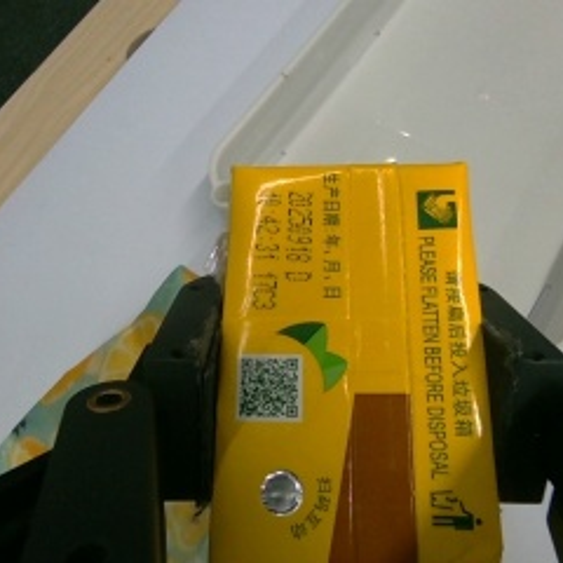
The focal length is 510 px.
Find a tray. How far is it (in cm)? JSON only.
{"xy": [550, 90], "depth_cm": 31.8}
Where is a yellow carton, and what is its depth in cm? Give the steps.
Location: (355, 472)
Edges: (221, 363), (482, 363)
Size in pixels = 482 - 221 = 261 px
True size: about 4.1 cm
Depth = focal length * true size / size in pixels = 510 * 4.1 / 261 = 8.0 cm
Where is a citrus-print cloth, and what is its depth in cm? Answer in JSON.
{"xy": [106, 367], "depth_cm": 22.9}
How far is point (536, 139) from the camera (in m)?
0.31
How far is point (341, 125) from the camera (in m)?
0.33
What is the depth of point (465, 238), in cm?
8.7
